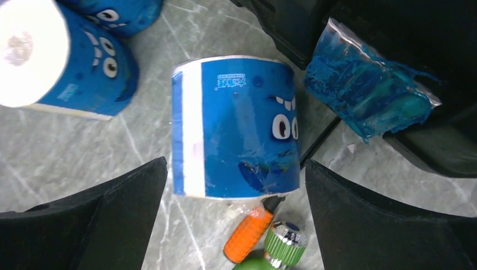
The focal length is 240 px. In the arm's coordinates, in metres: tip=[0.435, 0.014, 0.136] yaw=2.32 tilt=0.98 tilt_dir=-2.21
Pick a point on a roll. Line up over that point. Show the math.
Roll: at (235, 154)
Where the gripper would land: (242, 163)
Error right in the picture ≈ -0.004 m
Error up in the picture ≈ 0.006 m
Picture right, in the arm's axes = (cos(yaw), sin(yaw)) = (cos(2.32), sin(2.32)) = (-0.681, 0.732)
Picture up, in the arm's axes = (-sin(yaw), cos(yaw)) = (-0.732, -0.681)
Move = error right * picture right + error up * picture up = -0.004 * (-0.681, 0.732) + 0.006 * (-0.732, -0.681) = (-0.002, -0.007) m
Goal = tip + move = (0.435, 0.014) + (-0.002, -0.007) = (0.433, 0.007) m
Length of the move = sqrt((-0.002)^2 + (-0.007)^2) = 0.007 m
Lined up already (within 0.02 m)? 0.007 < 0.02, so yes
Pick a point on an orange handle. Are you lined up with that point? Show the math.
Orange handle: at (246, 236)
Where the gripper would land: (242, 163)
Error right in the picture ≈ -0.019 m
Error up in the picture ≈ -0.076 m
Picture right, in the arm's axes = (cos(yaw), sin(yaw)) = (cos(2.32), sin(2.32)) = (-0.681, 0.732)
Picture up, in the arm's axes = (-sin(yaw), cos(yaw)) = (-0.732, -0.681)
Move = error right * picture right + error up * picture up = -0.019 * (-0.681, 0.732) + (-0.076) * (-0.732, -0.681) = (0.069, 0.038) m
Goal = tip + move = (0.435, 0.014) + (0.069, 0.038) = (0.504, 0.052) m
Length of the move = sqrt(0.069^2 + 0.038^2) = 0.079 m
Lined up (within 0.02 m)? 0.079 >= 0.02, so no
